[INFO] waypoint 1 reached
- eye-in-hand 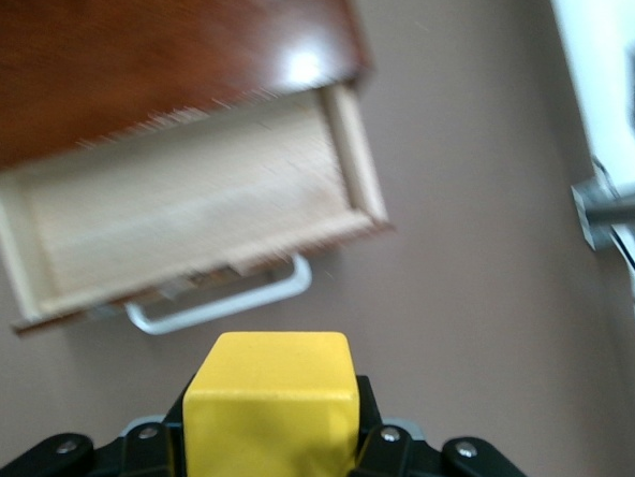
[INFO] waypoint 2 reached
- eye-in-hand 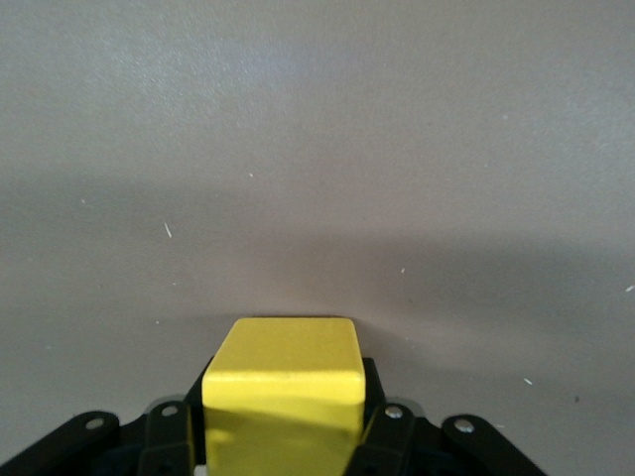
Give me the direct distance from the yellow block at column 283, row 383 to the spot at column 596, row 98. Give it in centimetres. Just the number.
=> 15.4
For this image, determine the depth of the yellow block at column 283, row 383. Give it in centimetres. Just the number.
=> 11.6
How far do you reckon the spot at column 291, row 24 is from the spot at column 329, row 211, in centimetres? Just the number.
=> 7.4
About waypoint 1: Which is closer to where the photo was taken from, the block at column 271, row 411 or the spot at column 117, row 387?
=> block at column 271, row 411
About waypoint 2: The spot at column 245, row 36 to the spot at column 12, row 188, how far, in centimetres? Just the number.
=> 12.2
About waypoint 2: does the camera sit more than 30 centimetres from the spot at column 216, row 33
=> no
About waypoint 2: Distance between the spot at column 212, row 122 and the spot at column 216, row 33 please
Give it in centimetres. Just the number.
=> 3.4
